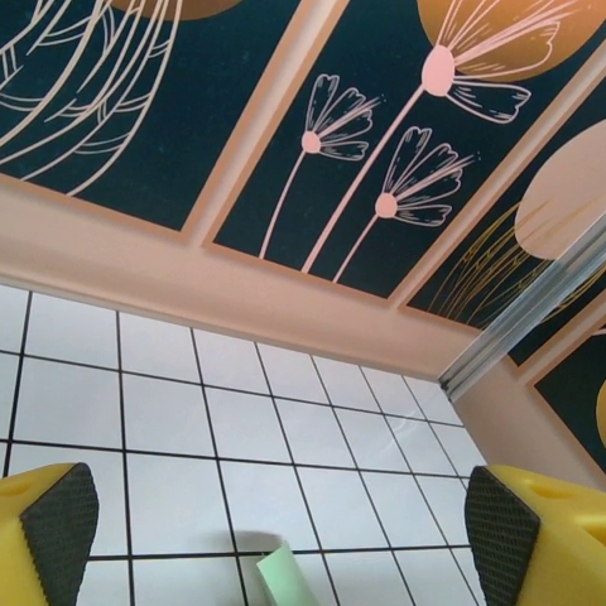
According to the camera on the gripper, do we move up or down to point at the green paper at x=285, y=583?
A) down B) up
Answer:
A)
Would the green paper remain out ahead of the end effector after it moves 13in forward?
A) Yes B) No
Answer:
B)
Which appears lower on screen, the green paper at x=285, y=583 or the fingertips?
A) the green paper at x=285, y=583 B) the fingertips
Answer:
A)
